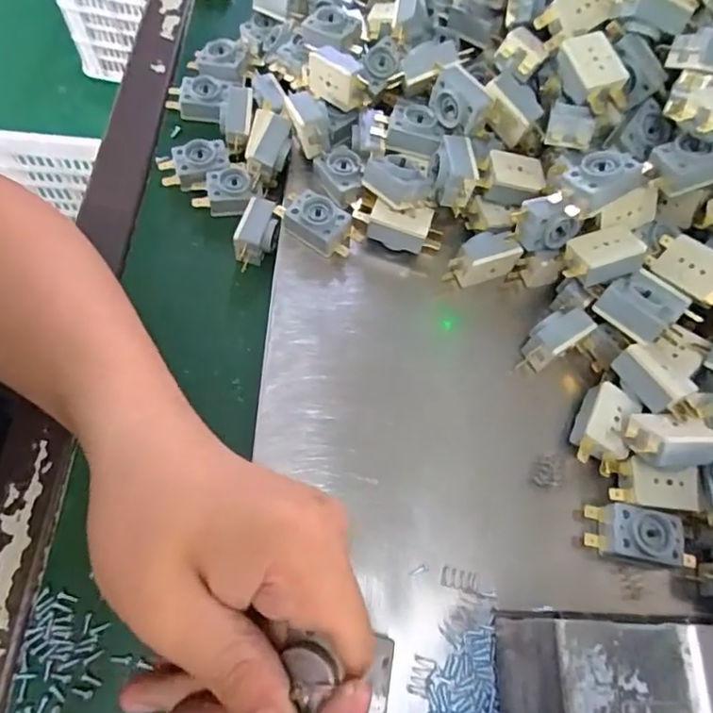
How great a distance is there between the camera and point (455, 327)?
351 mm

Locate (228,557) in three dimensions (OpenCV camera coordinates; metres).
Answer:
(-0.040, 0.062, 0.171)

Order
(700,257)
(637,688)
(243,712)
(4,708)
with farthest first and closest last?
(700,257) > (4,708) > (637,688) > (243,712)

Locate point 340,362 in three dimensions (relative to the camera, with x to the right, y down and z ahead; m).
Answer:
(-0.009, 0.004, 0.327)

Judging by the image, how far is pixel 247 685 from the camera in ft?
0.53

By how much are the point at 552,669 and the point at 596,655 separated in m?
0.02

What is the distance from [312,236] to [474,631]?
0.24m

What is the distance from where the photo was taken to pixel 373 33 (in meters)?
0.40

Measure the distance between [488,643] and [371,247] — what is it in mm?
239

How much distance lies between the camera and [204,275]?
376 mm

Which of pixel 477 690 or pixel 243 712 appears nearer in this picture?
pixel 243 712

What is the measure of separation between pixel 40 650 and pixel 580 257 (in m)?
0.36

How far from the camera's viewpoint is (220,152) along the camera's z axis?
0.40 m

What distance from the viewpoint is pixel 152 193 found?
400mm

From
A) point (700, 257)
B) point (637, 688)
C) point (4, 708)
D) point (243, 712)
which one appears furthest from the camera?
point (700, 257)

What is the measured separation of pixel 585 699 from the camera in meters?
0.20

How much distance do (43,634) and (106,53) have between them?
1572 millimetres

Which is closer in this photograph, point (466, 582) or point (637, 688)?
point (637, 688)

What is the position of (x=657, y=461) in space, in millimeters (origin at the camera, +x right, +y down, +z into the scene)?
(152, 53, 279)

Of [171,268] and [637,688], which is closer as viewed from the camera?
[637,688]

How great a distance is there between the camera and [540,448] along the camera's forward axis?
12.67 inches

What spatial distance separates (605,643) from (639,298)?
0.19 meters

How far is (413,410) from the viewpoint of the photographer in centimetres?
32.2
